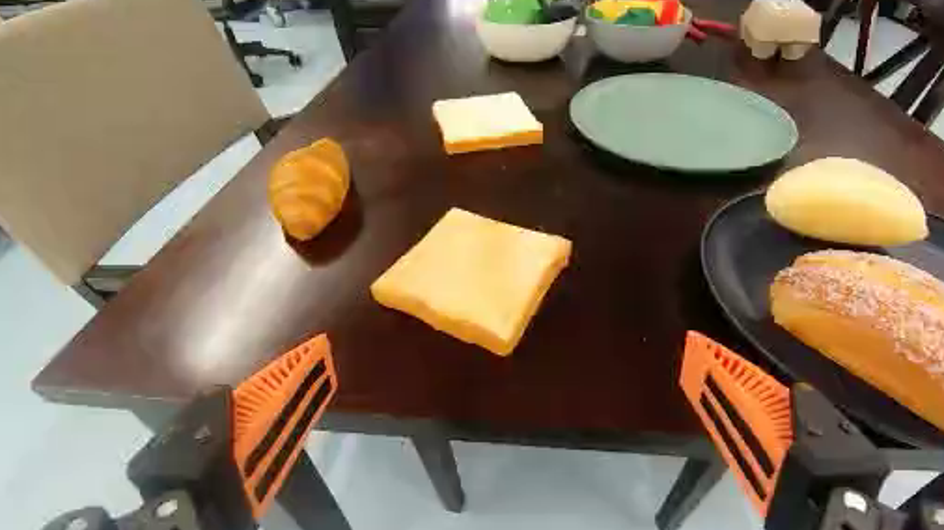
A gripper closing on the croissant needs an opening of about 86 millimeters.
From the lens, the croissant is about 378 millimeters away.
Of the dish and the empty plate, the one with the larger depth is the empty plate.
